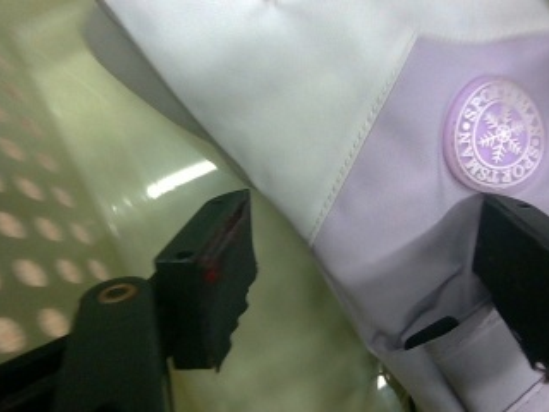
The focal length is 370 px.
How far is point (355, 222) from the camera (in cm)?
8.0
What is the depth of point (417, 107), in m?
0.08
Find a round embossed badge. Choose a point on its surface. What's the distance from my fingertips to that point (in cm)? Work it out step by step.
Where the fingertips would meet: pixel (365, 227), depth ≈ 11.2 cm
Round embossed badge: pixel (493, 141), depth ≈ 8.5 cm
Ahead = object depth - fingertip depth = 8.5 - 11.2 = -2.7 cm
Right of the fingertips ≈ 2.7 cm
Down from the fingertips ≈ -2.1 cm
Straight-line distance = √(ahead² + right² + down²) = √((-2.7)² + 2.7² + (-2.1)²) = 4.4 cm
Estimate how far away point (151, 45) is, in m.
0.08
